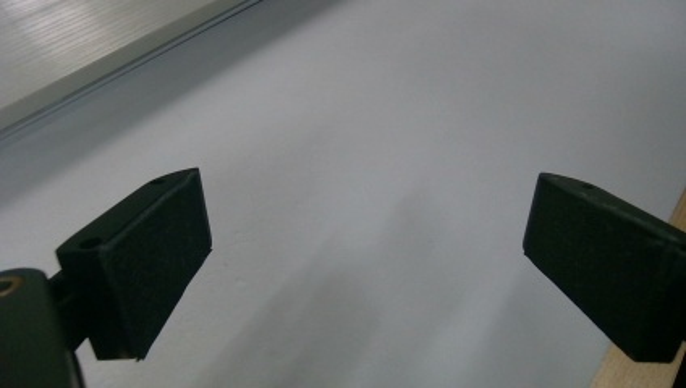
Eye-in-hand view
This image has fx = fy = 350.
Prompt: From the camera's point of view, is the spot at pixel (224, 102) more than 10 centimetres away?
Response: Yes

Prompt: What depth does the camera see the spot at pixel (272, 49) at, in centimetres?
Response: 22.0 centimetres

Prompt: How far does the camera sit from the spot at pixel (345, 253), in centimetres?
Response: 15.0 centimetres

Prompt: What's the camera's distance to the spot at pixel (588, 189), in centimetres?
Response: 7.9 centimetres

Prompt: How much is the distance from the spot at pixel (432, 68) to the spot at pixel (588, 189), in centimetres?
Response: 15.7 centimetres

